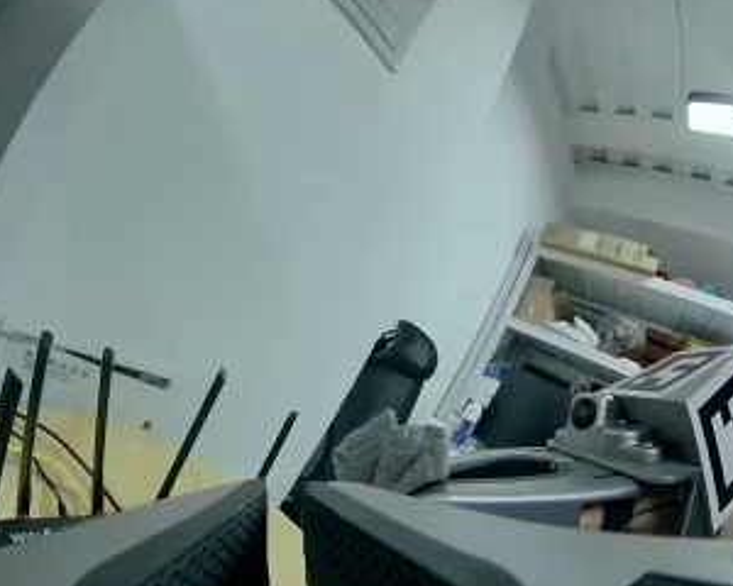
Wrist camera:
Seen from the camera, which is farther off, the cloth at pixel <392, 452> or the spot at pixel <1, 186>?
spot at pixel <1, 186>
